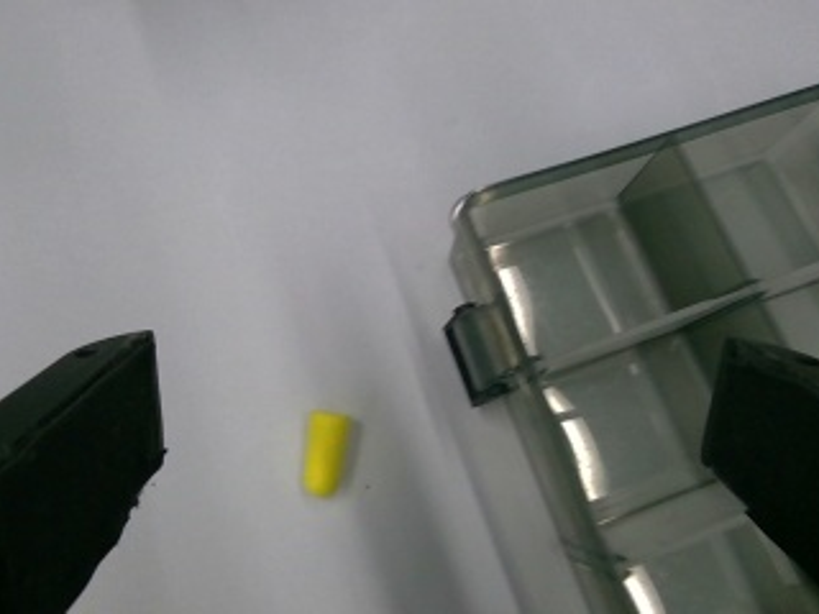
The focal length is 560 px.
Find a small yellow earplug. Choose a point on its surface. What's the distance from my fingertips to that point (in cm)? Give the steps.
Where the fingertips would meet: at (419, 339), depth ≈ 11.2 cm
Small yellow earplug: at (328, 425), depth ≈ 16.2 cm
Forward = object depth - fingertip depth = 16.2 - 11.2 = 5.0 cm
Right of the fingertips ≈ -2.2 cm
Down from the fingertips ≈ 2.8 cm
Straight-line distance = √(forward² + right² + down²) = √(5.0² + (-2.2)² + 2.8²) = 6.1 cm
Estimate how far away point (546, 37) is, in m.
0.22
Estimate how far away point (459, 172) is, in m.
0.20
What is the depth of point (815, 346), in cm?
18.0
